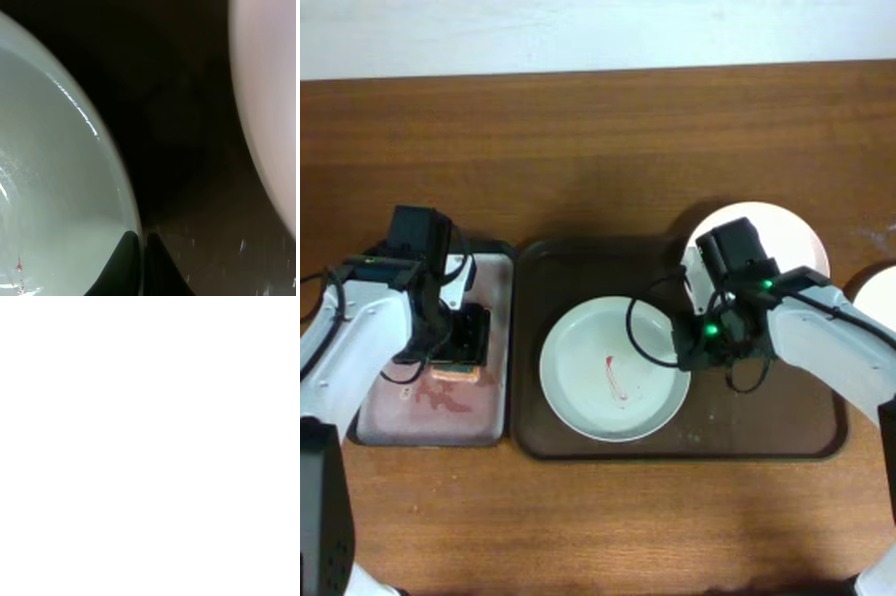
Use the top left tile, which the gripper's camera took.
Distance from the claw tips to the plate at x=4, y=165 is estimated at 6.9 cm.
